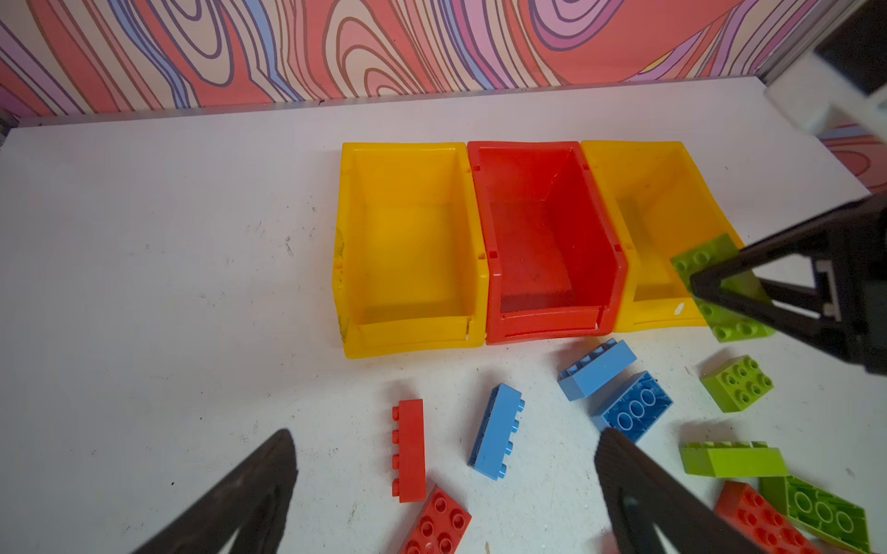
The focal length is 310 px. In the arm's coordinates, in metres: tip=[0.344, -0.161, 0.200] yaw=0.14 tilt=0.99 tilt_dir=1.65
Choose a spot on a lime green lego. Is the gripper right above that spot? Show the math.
Lime green lego: pixel (729, 320)
Going straight down, the gripper lands at: (421, 458)
Error right in the picture ≈ 0.201 m
Error up in the picture ≈ 0.074 m
Picture right, in the arm's axes = (cos(yaw), sin(yaw)) = (cos(0.14), sin(0.14)) = (0.990, 0.140)
Picture up, in the arm's axes = (-sin(yaw), cos(yaw)) = (-0.140, 0.990)
Move = error right × picture right + error up × picture up = 0.201 × (0.990, 0.140) + 0.074 × (-0.140, 0.990) = (0.189, 0.101) m
New position = tip + move = (0.344, -0.161) + (0.189, 0.101) = (0.533, -0.060) m
Length of the move = √(0.189² + 0.101²) = 0.214 m
Lined up (within 0.02 m)? 0.214 ≥ 0.02, so no
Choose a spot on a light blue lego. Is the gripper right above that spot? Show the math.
Light blue lego: pixel (496, 432)
Going straight down, the gripper lands at: (421, 458)
Error right in the picture ≈ 0.058 m
Error up in the picture ≈ 0.016 m
Picture right, in the arm's axes = (cos(yaw), sin(yaw)) = (cos(0.14), sin(0.14)) = (0.990, 0.140)
Picture up, in the arm's axes = (-sin(yaw), cos(yaw)) = (-0.140, 0.990)
Move = error right × picture right + error up × picture up = 0.058 × (0.990, 0.140) + 0.016 × (-0.140, 0.990) = (0.055, 0.024) m
New position = tip + move = (0.344, -0.161) + (0.055, 0.024) = (0.399, -0.137) m
Length of the move = √(0.055² + 0.024²) = 0.060 m
Lined up (within 0.02 m)? 0.060 ≥ 0.02, so no
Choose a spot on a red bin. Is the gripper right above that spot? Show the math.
Red bin: pixel (546, 325)
Going straight down, the gripper lands at: (421, 458)
Error right in the picture ≈ 0.108 m
Error up in the picture ≈ 0.096 m
Picture right, in the arm's axes = (cos(yaw), sin(yaw)) = (cos(0.14), sin(0.14)) = (0.990, 0.140)
Picture up, in the arm's axes = (-sin(yaw), cos(yaw)) = (-0.140, 0.990)
Move = error right × picture right + error up × picture up = 0.108 × (0.990, 0.140) + 0.096 × (-0.140, 0.990) = (0.093, 0.110) m
New position = tip + move = (0.344, -0.161) + (0.093, 0.110) = (0.437, -0.051) m
Length of the move = √(0.093² + 0.110²) = 0.144 m
Lined up (within 0.02 m)? 0.144 ≥ 0.02, so no
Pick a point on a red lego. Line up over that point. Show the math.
Red lego: pixel (409, 451)
Going straight down, the gripper lands at: (421, 458)
Error right in the picture ≈ -0.009 m
Error up in the picture ≈ 0.004 m
Picture right, in the arm's axes = (cos(yaw), sin(yaw)) = (cos(0.14), sin(0.14)) = (0.990, 0.140)
Picture up, in the arm's axes = (-sin(yaw), cos(yaw)) = (-0.140, 0.990)
Move = error right × picture right + error up × picture up = -0.009 × (0.990, 0.140) + 0.004 × (-0.140, 0.990) = (-0.009, 0.003) m
New position = tip + move = (0.344, -0.161) + (-0.009, 0.003) = (0.335, -0.158) m
Length of the move = √((-0.009)² + 0.003²) = 0.009 m
Lined up before the move (within 0.02 m)? 0.009 < 0.02, so yes
